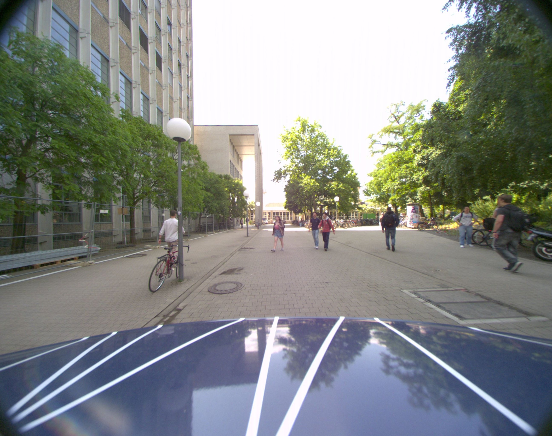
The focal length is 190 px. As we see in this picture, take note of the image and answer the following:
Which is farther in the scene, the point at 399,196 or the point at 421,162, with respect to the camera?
the point at 399,196

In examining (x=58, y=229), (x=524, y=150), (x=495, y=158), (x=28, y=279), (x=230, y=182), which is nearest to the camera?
(x=28, y=279)

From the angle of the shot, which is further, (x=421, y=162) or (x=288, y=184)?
(x=288, y=184)

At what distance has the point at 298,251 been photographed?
933 centimetres

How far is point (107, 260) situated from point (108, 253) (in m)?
2.82

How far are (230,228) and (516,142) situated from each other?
94.5 feet

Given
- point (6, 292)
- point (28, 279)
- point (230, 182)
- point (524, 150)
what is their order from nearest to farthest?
point (6, 292) → point (28, 279) → point (524, 150) → point (230, 182)

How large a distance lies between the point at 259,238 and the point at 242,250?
6.23 metres

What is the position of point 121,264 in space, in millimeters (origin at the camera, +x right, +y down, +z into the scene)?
(-5519, 1587, 6899)

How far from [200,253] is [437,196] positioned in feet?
73.0

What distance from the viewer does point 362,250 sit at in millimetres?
8746

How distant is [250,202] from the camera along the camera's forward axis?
63107mm

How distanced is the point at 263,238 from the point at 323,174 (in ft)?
73.0

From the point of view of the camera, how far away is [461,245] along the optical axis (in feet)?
25.9

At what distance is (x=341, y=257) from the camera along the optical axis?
24.9ft

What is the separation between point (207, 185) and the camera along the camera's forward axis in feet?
72.3

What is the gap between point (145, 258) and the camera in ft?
25.9

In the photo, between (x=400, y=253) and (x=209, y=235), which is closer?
(x=400, y=253)

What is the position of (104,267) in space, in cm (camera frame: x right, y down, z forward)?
(-580, 157, 651)

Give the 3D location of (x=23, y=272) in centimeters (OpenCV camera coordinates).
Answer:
(-732, 150, 559)

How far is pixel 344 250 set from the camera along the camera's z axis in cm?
887

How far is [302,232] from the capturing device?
20074 mm

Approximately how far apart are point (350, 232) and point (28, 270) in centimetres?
1848
